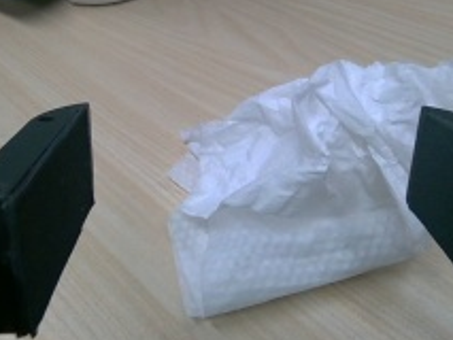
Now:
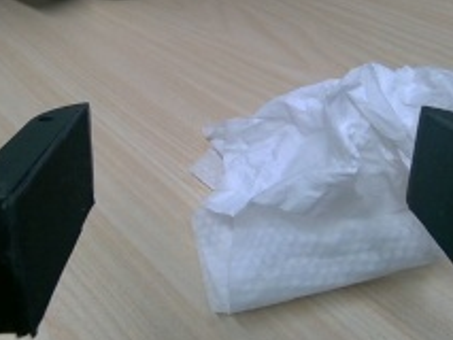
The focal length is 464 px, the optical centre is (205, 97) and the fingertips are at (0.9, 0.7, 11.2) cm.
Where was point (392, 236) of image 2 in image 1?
[367, 234]
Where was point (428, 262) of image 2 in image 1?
[404, 259]
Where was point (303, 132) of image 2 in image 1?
[276, 132]
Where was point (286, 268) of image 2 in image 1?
[260, 270]
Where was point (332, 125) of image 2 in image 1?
[301, 124]
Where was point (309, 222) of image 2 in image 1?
[283, 222]
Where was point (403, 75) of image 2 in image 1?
[372, 71]
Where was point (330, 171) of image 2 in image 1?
[300, 169]
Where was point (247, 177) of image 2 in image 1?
[222, 179]
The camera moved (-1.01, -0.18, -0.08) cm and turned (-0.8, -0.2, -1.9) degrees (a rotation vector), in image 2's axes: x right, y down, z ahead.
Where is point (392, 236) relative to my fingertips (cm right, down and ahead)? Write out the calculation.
Same point in image 1: (367, 234)
Lens distortion: small
Without the rotation = (367, 234) rotated by (0.8, 0.2, 1.9) degrees = (364, 232)
Disparity in x = 364 - 392 = -28 px
Pixels from centre = 364 - 205 = 159 px
Depth = (focal length · move right - pixels from centre · move ahead) / disparity = (464 · (-1.01) - 159 · (-0.08)) / (-28) = (-468.64 - (-12.72)) / (-28) = -455.92 / (-28) = 16.3 cm
Right of the camera = (x - centre x) · depth / focal length = (392 - 205) · 16.3 / 464 = 6.6 cm
Down from the camera = (y - centre y) · depth / focal length = (236 - 97) · 16.3 / 464 = 4.9 cm
From the fingertips = (right, down, depth) - fingertips = (6.6, 4.9, 16.3) - (0.9, 0.7, 11.2) = (5.7, 4.2, 5.1) cm
Between the fingers? no
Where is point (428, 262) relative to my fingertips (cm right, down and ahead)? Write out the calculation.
Same point in image 1: (404, 259)
Lens distortion: small
Without the rotation = (404, 259) rotated by (0.8, 0.2, 1.9) degrees = (400, 258)
Disparity in x = 400 - 428 = -28 px
Pixels from centre = 400 - 205 = 195 px
Depth = (focal length · move right - pixels from centre · move ahead) / disparity = (464 · (-1.01) - 195 · (-0.08)) / (-28) = (-468.64 - (-15.6)) / (-28) = -453.04 / (-28) = 16.2 cm
Right of the camera = (x - centre x) · depth / focal length = (428 - 205) · 16.2 / 464 = 7.8 cm
Down from the camera = (y - centre y) · depth / focal length = (262 - 97) · 16.2 / 464 = 5.8 cm
From the fingertips = (right, down, depth) - fingertips = (7.8, 5.8, 16.2) - (0.9, 0.7, 11.2) = (6.9, 5.1, 5.0) cm
Between the fingers? no
